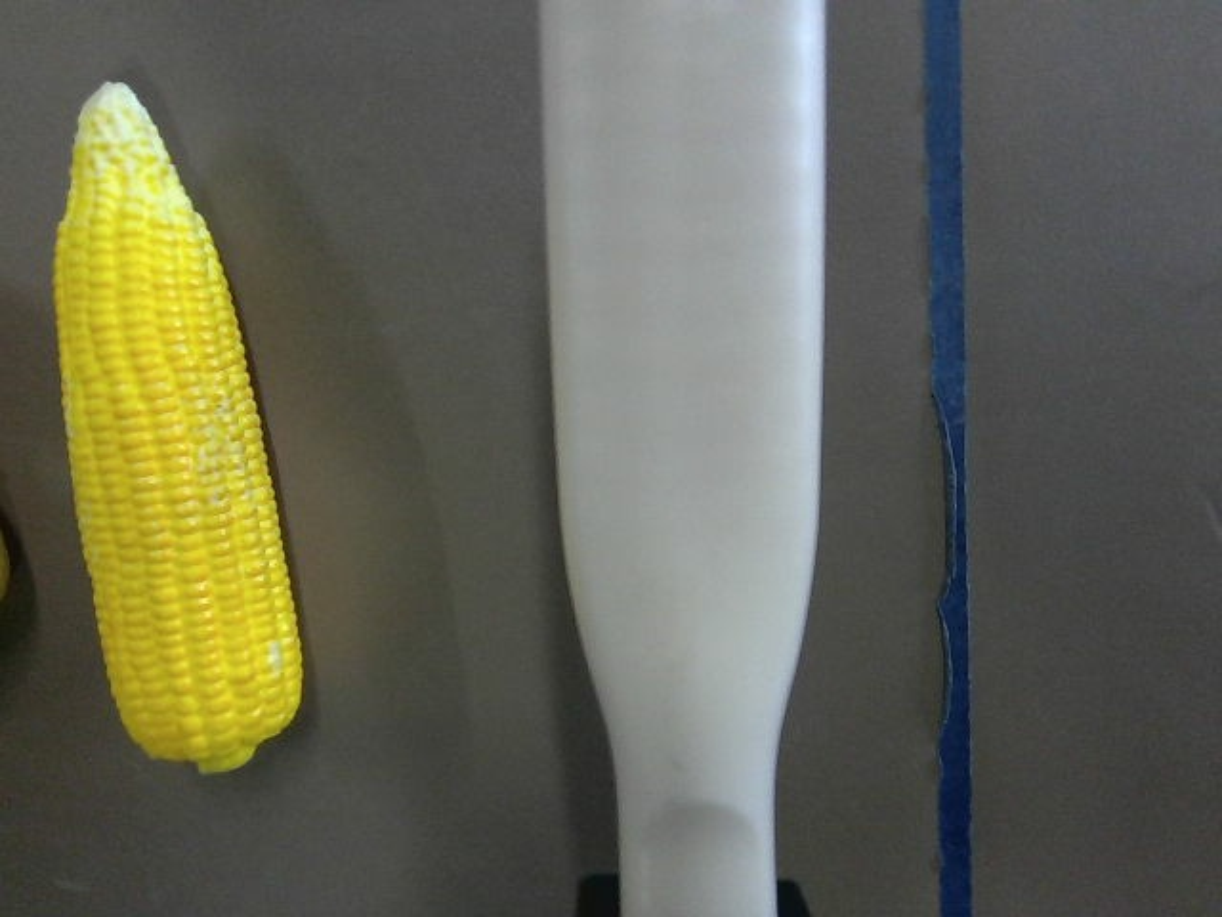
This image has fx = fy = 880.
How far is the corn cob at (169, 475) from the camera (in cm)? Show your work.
Physical size ≈ 19.1 cm
Edges: (96, 94), (226, 769)
Apparent size = √((226 - 96)² + (769 - 94)²) = 687 px
Distance from the camera = focal length × physical size / apparent size = 880 × 19.1 / 687 = 24.5 cm
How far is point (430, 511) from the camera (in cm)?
27.5
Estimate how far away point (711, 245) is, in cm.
10.8
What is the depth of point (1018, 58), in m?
0.239
